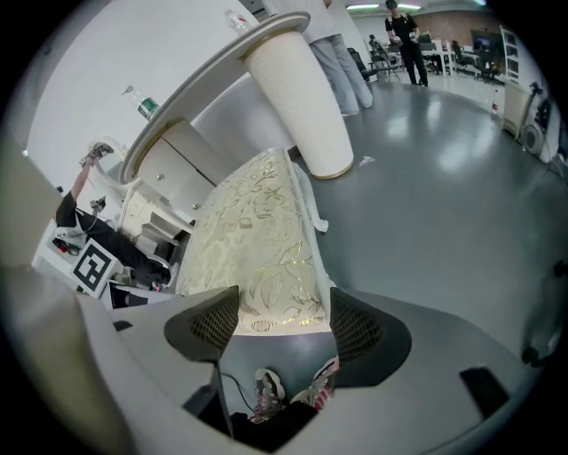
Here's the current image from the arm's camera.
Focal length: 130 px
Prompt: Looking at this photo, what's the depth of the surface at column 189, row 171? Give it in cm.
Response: It's about 50.7 cm away.

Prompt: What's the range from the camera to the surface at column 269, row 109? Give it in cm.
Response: It's roughly 74.9 cm from the lens.

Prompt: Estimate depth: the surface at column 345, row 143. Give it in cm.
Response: 58.0 cm or so.

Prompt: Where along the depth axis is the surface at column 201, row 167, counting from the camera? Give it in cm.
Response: 54.1 cm.

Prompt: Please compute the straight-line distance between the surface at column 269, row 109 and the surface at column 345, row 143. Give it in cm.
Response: Straight line: 58.6 cm.

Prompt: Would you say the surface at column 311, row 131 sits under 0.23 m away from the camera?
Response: no

